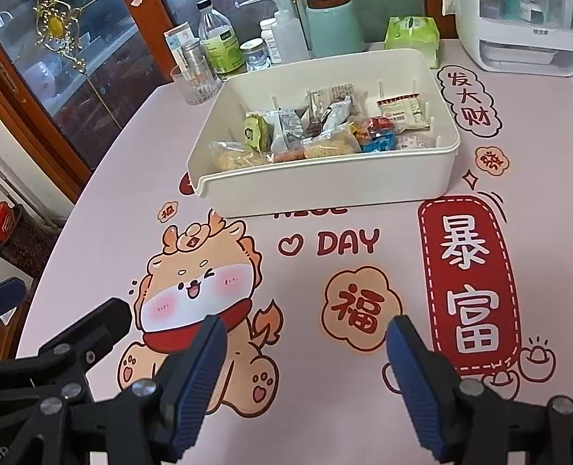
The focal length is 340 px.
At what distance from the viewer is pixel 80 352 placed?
0.339ft

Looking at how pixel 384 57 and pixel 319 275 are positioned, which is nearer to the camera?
pixel 319 275

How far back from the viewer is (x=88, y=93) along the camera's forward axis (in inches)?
36.67

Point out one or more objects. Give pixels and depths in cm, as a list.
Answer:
- snacks [322,131]: 41.9 cm

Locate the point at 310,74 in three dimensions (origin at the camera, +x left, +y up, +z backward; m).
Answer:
(-0.036, 0.252, -0.492)

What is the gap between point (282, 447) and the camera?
264 millimetres

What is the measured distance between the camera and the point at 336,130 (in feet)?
1.26

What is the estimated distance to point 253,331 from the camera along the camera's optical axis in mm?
342

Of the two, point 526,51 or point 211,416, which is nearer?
point 211,416

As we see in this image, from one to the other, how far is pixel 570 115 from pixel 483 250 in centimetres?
34.4

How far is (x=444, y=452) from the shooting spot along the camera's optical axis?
60 millimetres

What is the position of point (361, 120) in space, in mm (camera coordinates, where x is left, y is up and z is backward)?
(-100, 153, -429)

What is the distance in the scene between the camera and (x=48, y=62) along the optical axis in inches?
32.18

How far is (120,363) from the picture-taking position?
1.182ft

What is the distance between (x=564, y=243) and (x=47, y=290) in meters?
0.78

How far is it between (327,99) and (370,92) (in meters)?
0.09

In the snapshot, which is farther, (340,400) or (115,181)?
(115,181)

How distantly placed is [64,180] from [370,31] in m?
1.29
